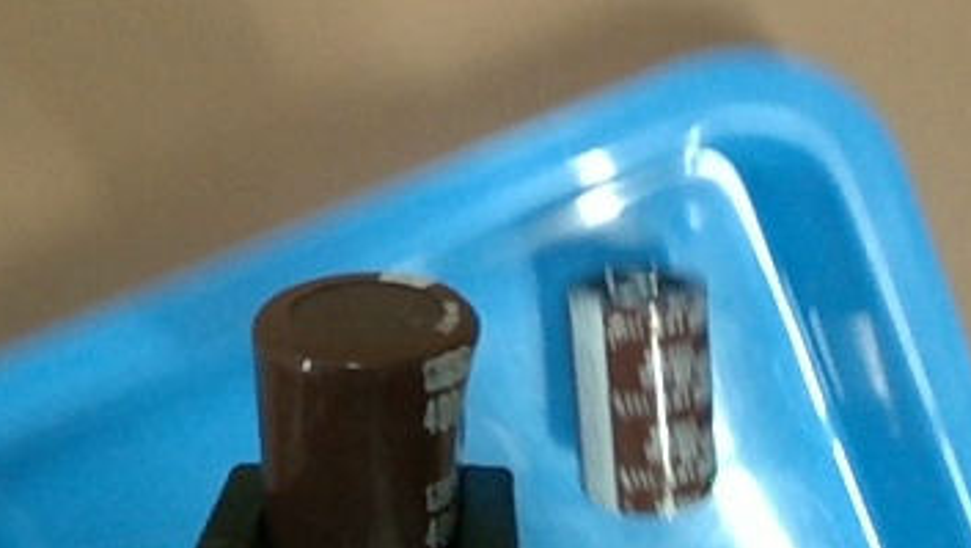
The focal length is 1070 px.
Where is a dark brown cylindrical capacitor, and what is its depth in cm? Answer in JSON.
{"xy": [361, 356], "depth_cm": 12.7}
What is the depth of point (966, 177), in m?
0.245
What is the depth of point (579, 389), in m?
0.225
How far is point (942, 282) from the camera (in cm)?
21.5
